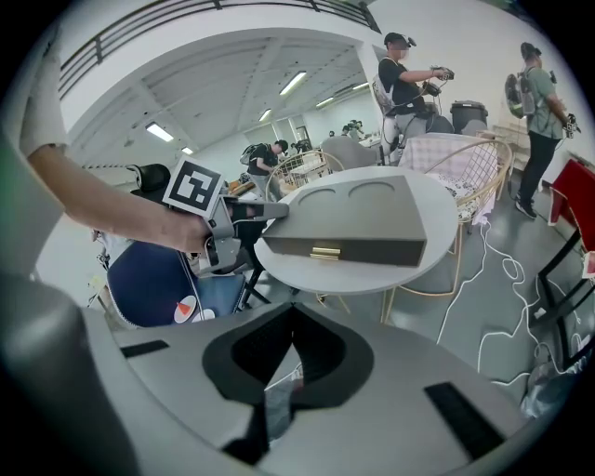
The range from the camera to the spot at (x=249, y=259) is 70.9 centimeters.
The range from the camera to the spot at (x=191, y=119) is 242.9 centimeters.
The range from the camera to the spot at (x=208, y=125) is 319.0 centimeters.
